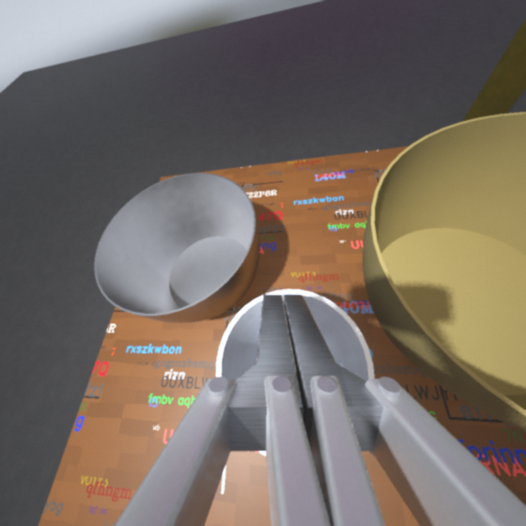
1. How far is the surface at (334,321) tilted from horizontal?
about 81°
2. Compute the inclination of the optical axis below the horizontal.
about 61°
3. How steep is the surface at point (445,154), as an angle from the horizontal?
about 84°
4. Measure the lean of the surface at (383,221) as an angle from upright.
about 16°
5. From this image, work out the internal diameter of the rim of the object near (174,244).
about 14.5 centimetres
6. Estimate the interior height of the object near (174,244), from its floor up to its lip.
about 8.4 centimetres
